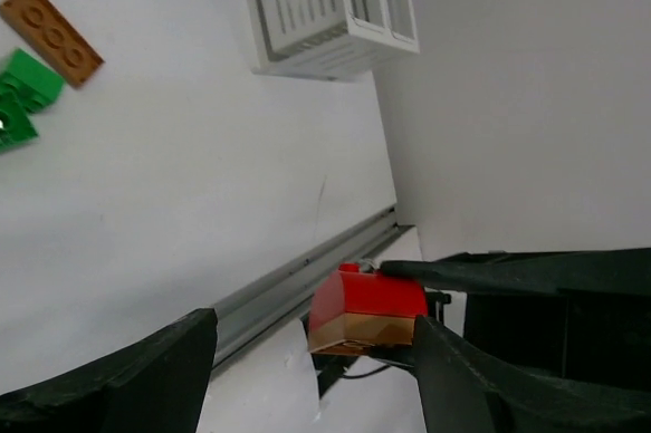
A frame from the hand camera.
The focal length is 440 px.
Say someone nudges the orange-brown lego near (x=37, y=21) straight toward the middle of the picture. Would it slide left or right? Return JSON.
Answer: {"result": "right"}
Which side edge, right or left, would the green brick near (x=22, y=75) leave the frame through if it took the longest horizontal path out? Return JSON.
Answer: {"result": "right"}
